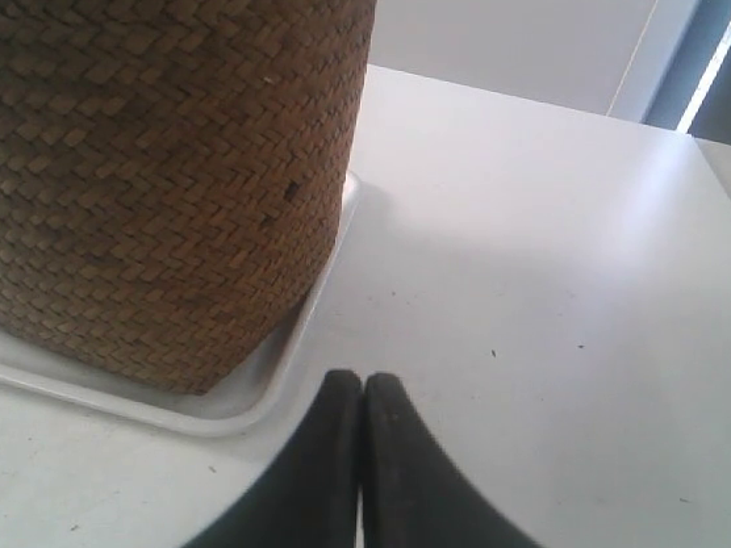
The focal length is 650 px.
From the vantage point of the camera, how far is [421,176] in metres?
0.521

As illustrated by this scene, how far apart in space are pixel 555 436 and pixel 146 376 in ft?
0.658

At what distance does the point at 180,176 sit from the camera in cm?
22.5

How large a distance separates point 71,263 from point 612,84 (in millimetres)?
1081

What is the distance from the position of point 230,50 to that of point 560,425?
24.6 cm

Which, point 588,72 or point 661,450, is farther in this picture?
point 588,72

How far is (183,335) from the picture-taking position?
278 mm

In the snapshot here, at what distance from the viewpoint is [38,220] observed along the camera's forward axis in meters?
0.234

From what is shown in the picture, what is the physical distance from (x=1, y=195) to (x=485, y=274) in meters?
0.291

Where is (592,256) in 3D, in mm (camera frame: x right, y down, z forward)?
(163, -12, 468)

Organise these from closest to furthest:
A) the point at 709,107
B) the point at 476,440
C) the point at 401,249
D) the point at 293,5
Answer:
the point at 293,5, the point at 476,440, the point at 401,249, the point at 709,107

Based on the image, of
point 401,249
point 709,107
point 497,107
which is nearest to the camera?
point 401,249

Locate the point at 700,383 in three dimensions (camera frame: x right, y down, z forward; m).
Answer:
(0.193, 0.063, 0.381)

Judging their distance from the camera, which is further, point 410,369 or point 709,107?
point 709,107

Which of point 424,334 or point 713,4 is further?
point 713,4

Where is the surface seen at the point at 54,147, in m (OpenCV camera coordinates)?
(-0.101, -0.041, 0.211)

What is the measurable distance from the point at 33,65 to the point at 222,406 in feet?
0.580

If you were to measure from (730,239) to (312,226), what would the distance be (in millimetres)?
376

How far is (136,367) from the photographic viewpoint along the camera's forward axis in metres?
0.290

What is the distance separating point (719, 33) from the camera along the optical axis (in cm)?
103.7

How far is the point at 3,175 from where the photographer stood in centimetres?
22.1

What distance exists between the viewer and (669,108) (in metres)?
1.127

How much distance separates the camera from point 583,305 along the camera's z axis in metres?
0.420
